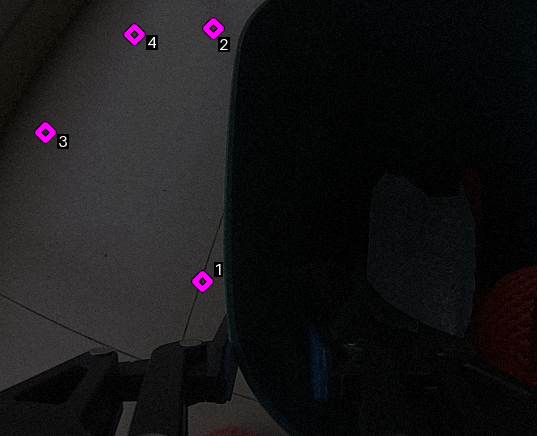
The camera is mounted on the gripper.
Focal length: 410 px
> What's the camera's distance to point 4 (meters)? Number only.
0.678
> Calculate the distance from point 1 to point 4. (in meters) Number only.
0.481
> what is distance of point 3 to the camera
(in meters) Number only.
0.644
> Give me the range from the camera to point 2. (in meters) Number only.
0.635
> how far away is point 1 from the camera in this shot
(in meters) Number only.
0.490
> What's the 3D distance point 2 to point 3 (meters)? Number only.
0.342
